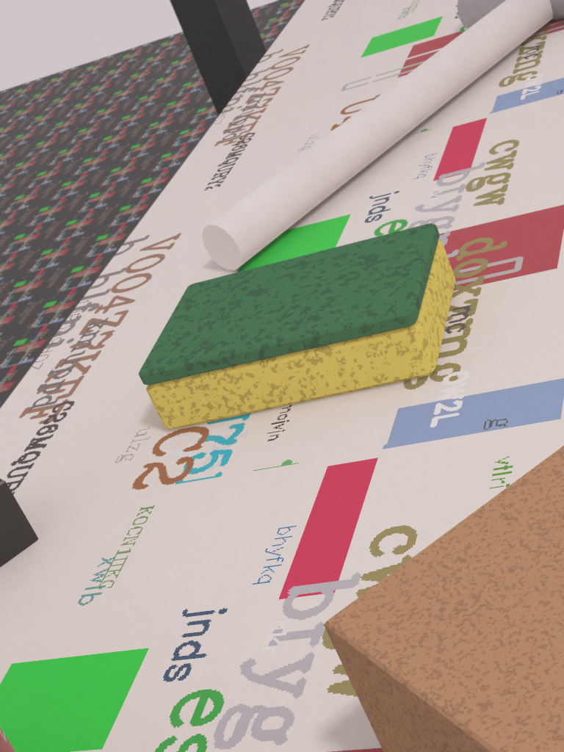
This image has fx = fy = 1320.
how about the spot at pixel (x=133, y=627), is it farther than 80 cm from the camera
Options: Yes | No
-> No
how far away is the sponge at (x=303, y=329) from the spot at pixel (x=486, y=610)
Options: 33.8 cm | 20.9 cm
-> 20.9 cm
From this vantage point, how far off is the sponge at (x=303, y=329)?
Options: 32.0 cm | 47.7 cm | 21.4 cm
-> 47.7 cm
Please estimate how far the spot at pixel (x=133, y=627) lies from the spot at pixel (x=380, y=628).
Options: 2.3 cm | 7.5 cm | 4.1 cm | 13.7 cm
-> 13.7 cm
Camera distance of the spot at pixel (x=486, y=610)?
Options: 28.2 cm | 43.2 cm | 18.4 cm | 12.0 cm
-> 28.2 cm
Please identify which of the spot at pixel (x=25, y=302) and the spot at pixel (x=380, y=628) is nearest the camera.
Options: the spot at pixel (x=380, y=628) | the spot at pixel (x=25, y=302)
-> the spot at pixel (x=380, y=628)
